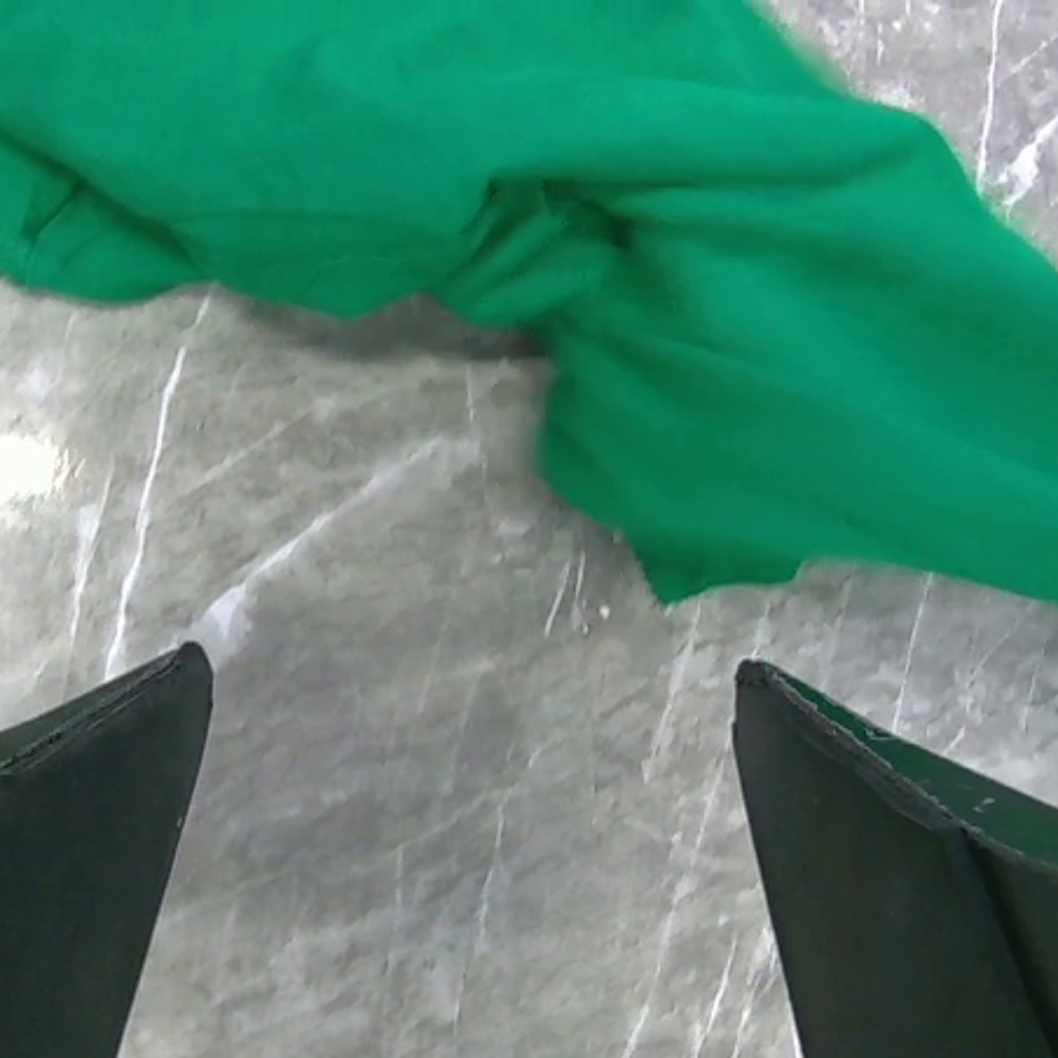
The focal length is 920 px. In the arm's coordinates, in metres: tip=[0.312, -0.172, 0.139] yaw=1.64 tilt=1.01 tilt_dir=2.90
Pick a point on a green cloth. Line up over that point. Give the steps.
Green cloth: pixel (743, 352)
Where the gripper would land: (296, 649)
Offset right in the image ~ 0.087 m
Offset up in the image ~ 0.075 m
Image right, in the arm's axes = (cos(yaw), sin(yaw)) = (cos(1.64), sin(1.64)) = (-0.069, 0.998)
Image up, in the arm's axes = (-sin(yaw), cos(yaw)) = (-0.998, -0.069)
Move = offset right * image right + offset up * image up = 0.087 * (-0.069, 0.998) + 0.075 * (-0.998, -0.069) = (-0.081, 0.082) m
New position = tip + move = (0.312, -0.172) + (-0.081, 0.082) = (0.231, -0.090) m
Length of the move = sqrt((-0.081)**2 + 0.082**2) = 0.115 m
Lined up to begin with (within 0.02 m)? 0.115 >= 0.02, so no
